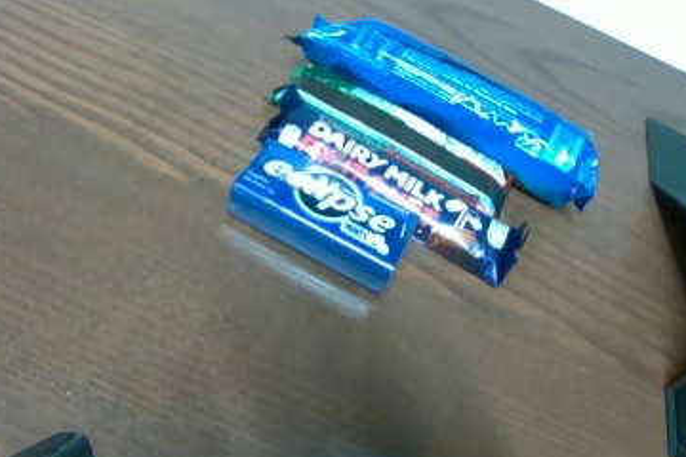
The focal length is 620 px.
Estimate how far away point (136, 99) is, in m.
0.30
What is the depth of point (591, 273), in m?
0.34
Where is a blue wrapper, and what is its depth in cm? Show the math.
Pixel: (298, 200)
Edges: (244, 171), (400, 255)
Apparent size = √((400 − 244)² + (255 − 171)²) = 177 px
Physical size ≈ 7.6 cm
Distance from the camera = focal length × physical size ÷ apparent size = 620 × 7.6 ÷ 177 = 26.6 cm
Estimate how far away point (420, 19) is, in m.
0.44
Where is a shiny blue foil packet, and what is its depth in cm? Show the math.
Pixel: (544, 147)
Edges: (314, 23), (596, 183)
Apparent size = √((596 − 314)² + (183 − 23)²) = 324 px
Physical size ≈ 17.3 cm
Distance from the camera = focal length × physical size ÷ apparent size = 620 × 17.3 ÷ 324 = 33.1 cm
